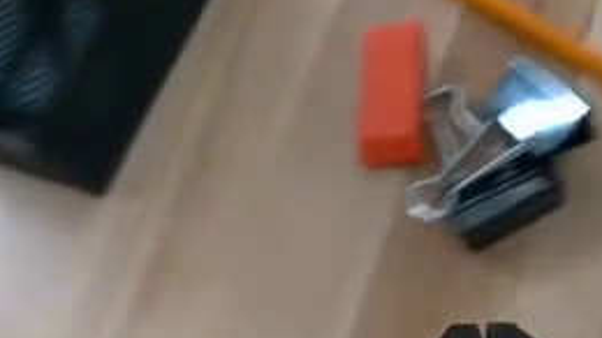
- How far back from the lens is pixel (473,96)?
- approx. 0.232 m
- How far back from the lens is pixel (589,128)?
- approx. 0.202 m
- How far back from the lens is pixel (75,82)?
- approx. 0.248 m
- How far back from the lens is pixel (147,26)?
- approx. 0.264 m
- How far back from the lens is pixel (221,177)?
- approx. 0.241 m
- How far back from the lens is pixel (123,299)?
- approx. 0.231 m
